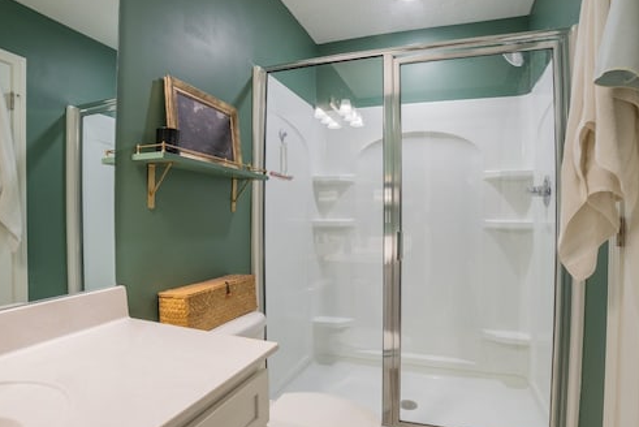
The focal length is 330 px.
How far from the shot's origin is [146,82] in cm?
124

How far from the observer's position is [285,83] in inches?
81.2

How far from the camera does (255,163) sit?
6.20ft

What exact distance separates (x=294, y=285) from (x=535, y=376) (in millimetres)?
1532

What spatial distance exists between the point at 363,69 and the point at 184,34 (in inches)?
39.4

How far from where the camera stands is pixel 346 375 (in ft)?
7.27

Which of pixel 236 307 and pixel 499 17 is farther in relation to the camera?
pixel 499 17

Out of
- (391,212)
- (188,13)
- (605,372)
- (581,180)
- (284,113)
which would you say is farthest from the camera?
(284,113)

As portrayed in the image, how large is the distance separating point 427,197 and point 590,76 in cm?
142

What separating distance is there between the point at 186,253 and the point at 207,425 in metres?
0.90

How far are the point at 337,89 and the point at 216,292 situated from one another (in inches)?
60.5

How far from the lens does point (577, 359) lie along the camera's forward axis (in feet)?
4.24

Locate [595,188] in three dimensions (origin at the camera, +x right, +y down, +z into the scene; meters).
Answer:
(0.72, -0.07, 0.81)

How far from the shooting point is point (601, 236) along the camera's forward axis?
36.3 inches

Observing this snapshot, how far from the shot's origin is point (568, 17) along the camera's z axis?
144cm

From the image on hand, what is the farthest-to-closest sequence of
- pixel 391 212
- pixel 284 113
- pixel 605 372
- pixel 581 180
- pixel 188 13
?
pixel 284 113
pixel 391 212
pixel 188 13
pixel 605 372
pixel 581 180

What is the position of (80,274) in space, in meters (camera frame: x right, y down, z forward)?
(-0.69, 0.18, 1.04)

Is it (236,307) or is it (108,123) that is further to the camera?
(236,307)

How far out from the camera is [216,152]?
155cm

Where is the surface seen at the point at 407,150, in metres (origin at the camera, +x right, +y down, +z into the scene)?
(0.59, -0.41, 2.15)

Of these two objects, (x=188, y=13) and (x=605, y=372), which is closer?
(x=605, y=372)

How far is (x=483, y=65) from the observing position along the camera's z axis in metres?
1.96

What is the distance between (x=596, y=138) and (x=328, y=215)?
1822mm
